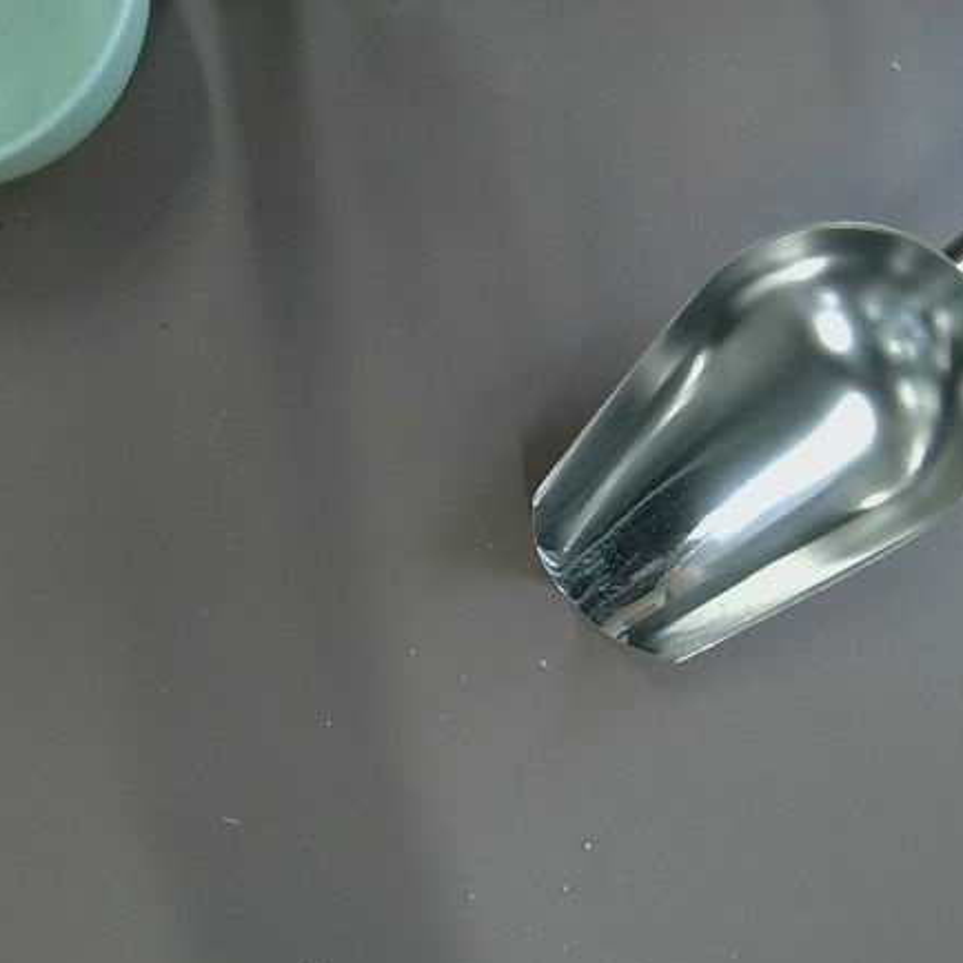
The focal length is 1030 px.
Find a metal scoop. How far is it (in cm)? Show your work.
Location: (815, 409)
Opposite edges: (805, 229), (957, 498)
Size in the image = √((957 - 805)² + (498 - 229)²) = 309 px
True size ≈ 9.0 cm
Distance from the camera = focal length × true size / size in the image = 1030 × 9.0 / 309 = 30.0 cm
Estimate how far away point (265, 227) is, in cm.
33.8
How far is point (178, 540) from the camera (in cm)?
34.3
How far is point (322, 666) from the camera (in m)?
0.342
